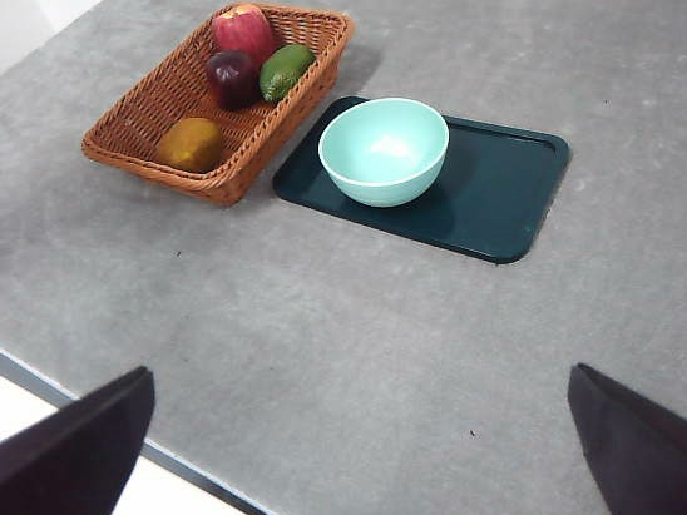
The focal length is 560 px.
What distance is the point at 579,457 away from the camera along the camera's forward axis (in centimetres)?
37.7

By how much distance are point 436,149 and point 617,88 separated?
22.7 centimetres

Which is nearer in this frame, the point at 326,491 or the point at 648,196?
the point at 326,491

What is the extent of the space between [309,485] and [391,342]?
0.123 m

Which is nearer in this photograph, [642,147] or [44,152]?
[642,147]

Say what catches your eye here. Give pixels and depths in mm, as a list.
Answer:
- plate (502, 188): 530 mm
- empty teal bowl (385, 150): 564 mm
- green fruit (286, 72): 616 mm
- dark red-purple fruit (232, 77): 623 mm
- yellowish fruit (189, 142): 570 mm
- red apple (245, 30): 651 mm

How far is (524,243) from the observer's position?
48.3 centimetres

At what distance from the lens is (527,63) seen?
641mm

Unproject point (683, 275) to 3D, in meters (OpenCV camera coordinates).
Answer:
(0.271, 0.014, 0.444)

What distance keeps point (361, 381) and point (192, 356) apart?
0.147 m

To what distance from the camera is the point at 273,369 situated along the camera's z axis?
1.504 feet

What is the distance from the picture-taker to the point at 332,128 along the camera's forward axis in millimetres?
542

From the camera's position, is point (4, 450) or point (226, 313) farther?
point (226, 313)

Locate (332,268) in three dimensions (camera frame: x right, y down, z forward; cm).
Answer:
(-1.0, 1.0, 51.2)

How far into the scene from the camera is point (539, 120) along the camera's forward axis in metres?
0.581

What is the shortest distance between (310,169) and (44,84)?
45.4 cm

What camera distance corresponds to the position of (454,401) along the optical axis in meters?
0.416

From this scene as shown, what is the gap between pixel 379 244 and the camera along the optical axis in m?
0.520
